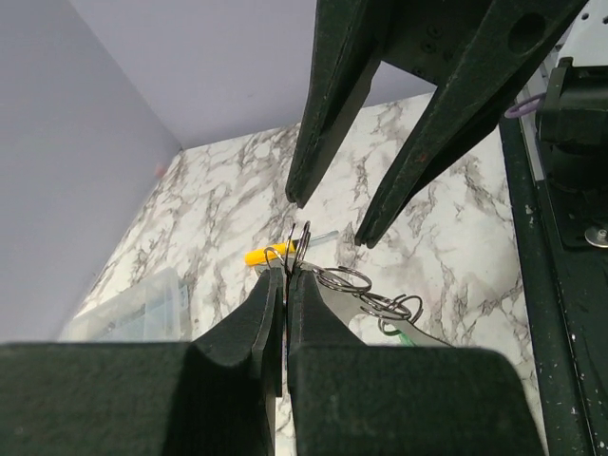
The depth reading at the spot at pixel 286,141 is 754 mm.
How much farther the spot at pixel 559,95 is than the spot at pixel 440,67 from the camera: 194 mm.
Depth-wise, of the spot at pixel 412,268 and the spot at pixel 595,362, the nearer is the spot at pixel 595,362.
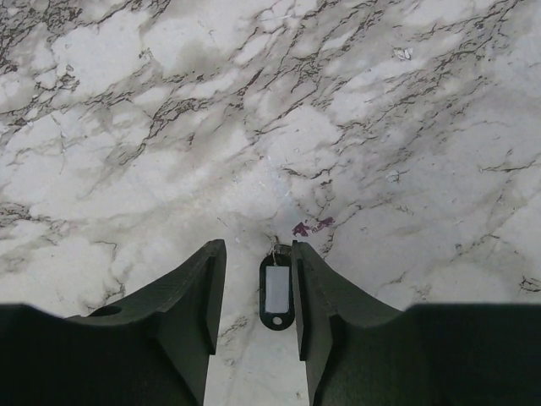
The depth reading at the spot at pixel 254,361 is 210 mm.
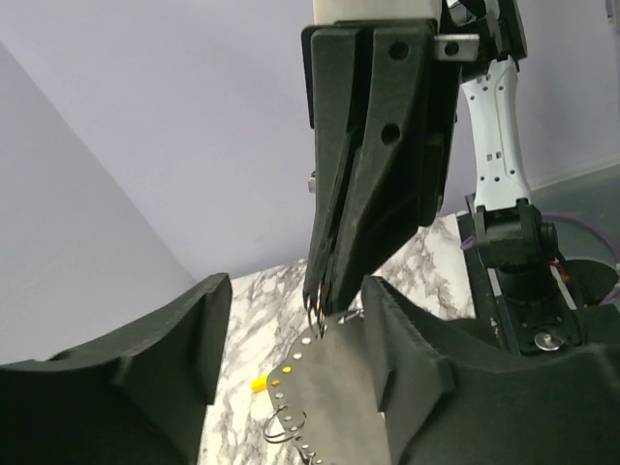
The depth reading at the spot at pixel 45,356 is 683 mm.
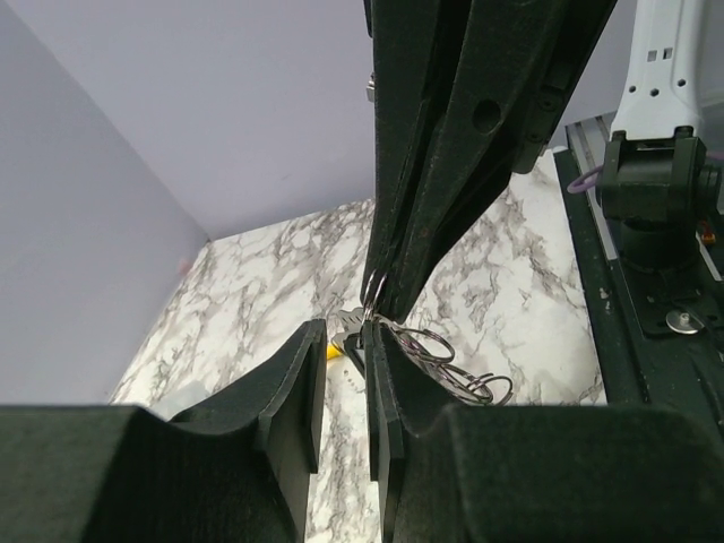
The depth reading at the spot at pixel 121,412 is 36 mm.
